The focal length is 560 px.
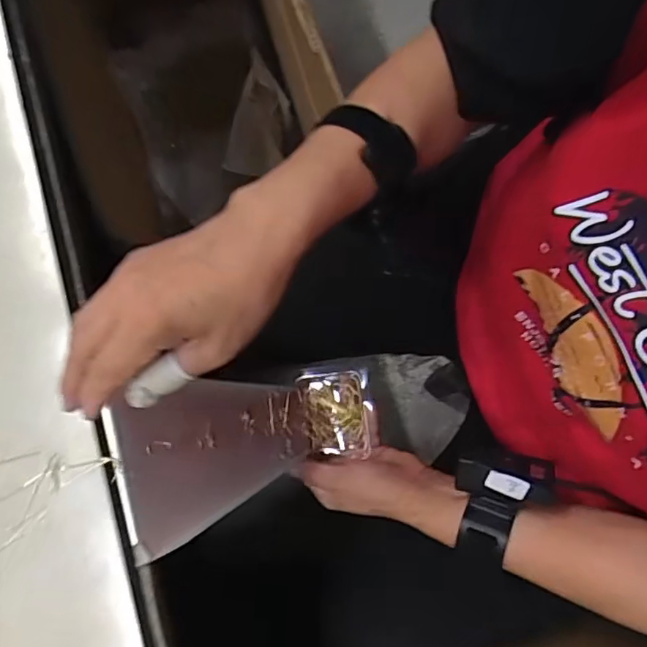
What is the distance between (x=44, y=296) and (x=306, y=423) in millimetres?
233

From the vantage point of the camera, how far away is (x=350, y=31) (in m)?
1.554

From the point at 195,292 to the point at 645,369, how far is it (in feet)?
0.742

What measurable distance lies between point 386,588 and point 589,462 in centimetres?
33.6

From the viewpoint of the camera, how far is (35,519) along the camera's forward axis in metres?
0.350

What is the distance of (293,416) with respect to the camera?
48.6 centimetres

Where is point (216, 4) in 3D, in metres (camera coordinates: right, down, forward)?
(-0.232, -0.692, 1.220)

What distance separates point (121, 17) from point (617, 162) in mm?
1270

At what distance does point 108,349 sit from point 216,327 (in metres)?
0.054

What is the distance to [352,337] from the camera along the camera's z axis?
0.555m

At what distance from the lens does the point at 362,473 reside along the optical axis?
45.8 centimetres

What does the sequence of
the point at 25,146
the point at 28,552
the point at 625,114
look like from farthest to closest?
the point at 25,146 → the point at 28,552 → the point at 625,114

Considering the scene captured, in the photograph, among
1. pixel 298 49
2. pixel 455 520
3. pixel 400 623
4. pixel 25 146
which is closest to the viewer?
pixel 25 146

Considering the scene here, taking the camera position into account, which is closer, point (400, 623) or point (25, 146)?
point (25, 146)

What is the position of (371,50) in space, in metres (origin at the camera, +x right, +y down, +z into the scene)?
(0.137, -0.783, 1.614)

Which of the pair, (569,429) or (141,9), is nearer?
(569,429)

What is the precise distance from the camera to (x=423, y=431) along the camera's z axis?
1111 millimetres

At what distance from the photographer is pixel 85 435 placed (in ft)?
1.157

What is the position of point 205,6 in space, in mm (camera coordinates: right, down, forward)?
(-256, -686, 1221)

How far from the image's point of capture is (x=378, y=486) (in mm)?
450

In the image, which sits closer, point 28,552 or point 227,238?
point 227,238

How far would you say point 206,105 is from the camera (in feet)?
3.959

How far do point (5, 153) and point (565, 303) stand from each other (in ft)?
1.239
